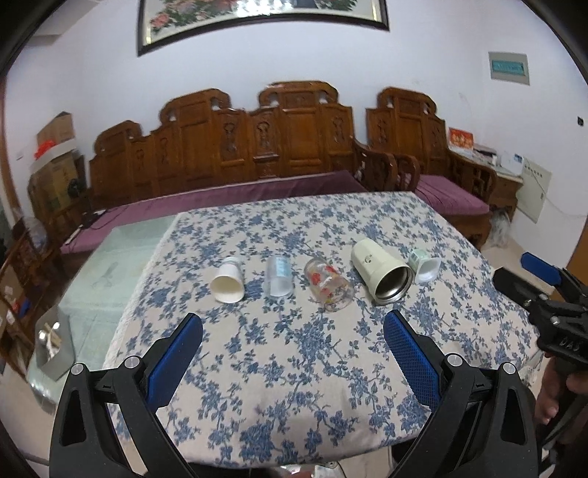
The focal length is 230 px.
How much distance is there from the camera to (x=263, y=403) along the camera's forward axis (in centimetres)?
27.7

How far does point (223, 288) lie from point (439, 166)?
175.3 cm

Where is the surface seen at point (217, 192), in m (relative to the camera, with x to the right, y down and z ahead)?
(-0.455, -0.341, 1.271)

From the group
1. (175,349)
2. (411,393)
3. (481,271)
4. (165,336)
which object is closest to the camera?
(175,349)

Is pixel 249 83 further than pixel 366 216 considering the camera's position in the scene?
Yes

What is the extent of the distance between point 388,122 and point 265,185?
98.4 cm

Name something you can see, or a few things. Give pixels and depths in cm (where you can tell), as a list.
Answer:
- small white paper cup (228, 282): 42.5 cm
- tabletop (294, 385): 30.0 cm
- clear frosted plastic cup (279, 276)
- green band (424, 265)

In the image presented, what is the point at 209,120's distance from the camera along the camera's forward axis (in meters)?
1.239

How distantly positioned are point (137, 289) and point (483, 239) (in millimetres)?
1793

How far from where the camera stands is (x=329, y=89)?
47.13 inches

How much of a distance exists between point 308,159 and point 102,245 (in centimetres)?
127.1

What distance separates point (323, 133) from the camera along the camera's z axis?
133.1 centimetres

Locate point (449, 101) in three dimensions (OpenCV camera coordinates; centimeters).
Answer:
(124.4, -118.3, 118.6)

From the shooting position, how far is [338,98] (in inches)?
49.32

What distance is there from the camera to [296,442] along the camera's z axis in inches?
8.85

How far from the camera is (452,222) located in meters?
1.007

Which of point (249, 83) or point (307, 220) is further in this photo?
point (249, 83)

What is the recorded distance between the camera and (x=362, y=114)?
1318 mm
